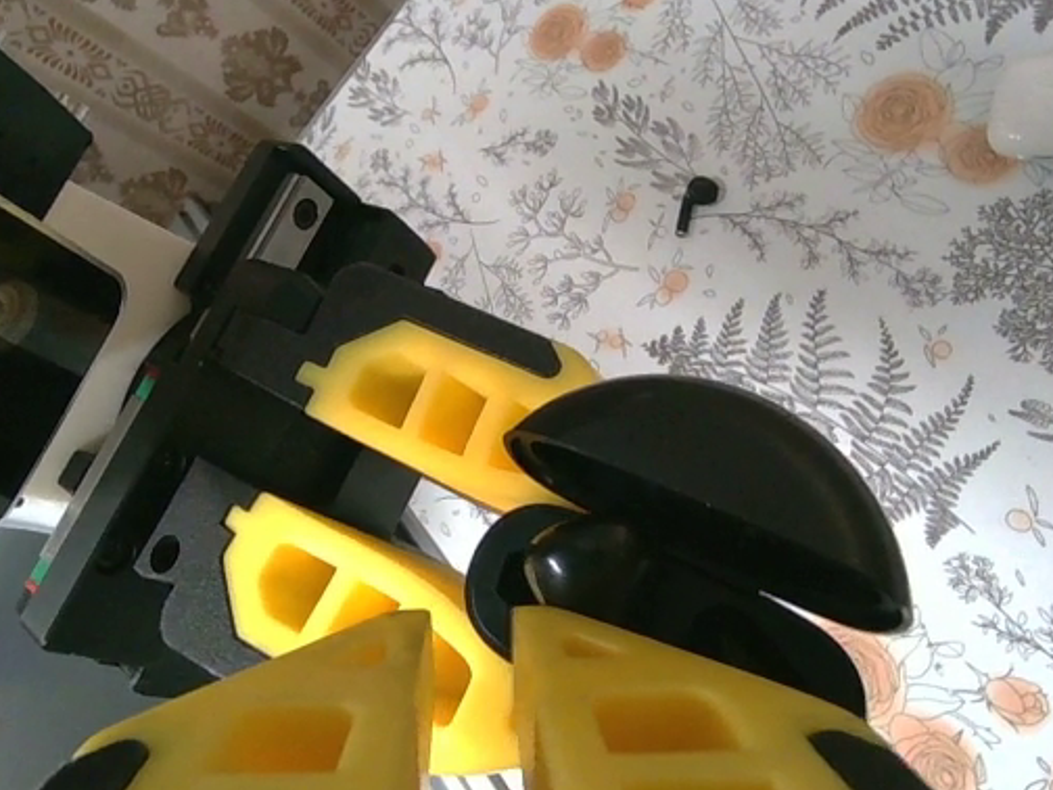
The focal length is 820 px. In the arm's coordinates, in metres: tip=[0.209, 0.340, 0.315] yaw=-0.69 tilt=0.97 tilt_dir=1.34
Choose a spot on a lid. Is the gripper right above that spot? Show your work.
Lid: pixel (738, 485)
Going straight down, the gripper lands at: (880, 656)
Offset right in the picture: about 0.031 m, ignoring height (the point only appears left of the landing spot because of the viewpoint)
Offset up in the picture: about 0.015 m
Picture right, in the arm's axes = (cos(yaw), sin(yaw)) = (cos(-0.69), sin(-0.69)) = (0.771, -0.637)
Picture up, in the arm's axes = (-sin(yaw), cos(yaw)) = (0.637, 0.771)
Move = offset right * picture right + offset up * picture up = 0.031 * (0.771, -0.637) + 0.015 * (0.637, 0.771) = (0.033, -0.008) m
Goal = tip + move = (0.209, 0.340) + (0.033, -0.008) = (0.242, 0.332) m
Length of the move = sqrt(0.033^2 + (-0.008)^2) = 0.034 m
Lined up (within 0.02 m)? 0.034 >= 0.02, so no
